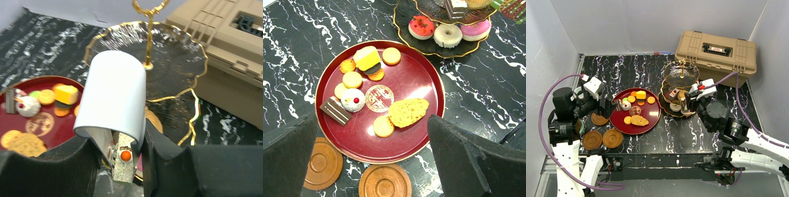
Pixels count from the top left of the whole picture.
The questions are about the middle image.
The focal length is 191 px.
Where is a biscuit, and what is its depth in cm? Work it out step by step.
Position in the image: (352, 79)
Opposite edges: (342, 80), (362, 80)
Size in pixels = 362 - 342 = 20 px
True size ≈ 4.8 cm
Depth = focal length * true size / size in pixels = 191 * 4.8 / 20 = 45.8 cm
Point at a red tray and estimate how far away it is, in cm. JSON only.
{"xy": [411, 73], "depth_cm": 48.1}
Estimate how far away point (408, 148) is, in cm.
42.0
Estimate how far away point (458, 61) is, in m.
0.490
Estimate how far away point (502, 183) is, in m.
0.063
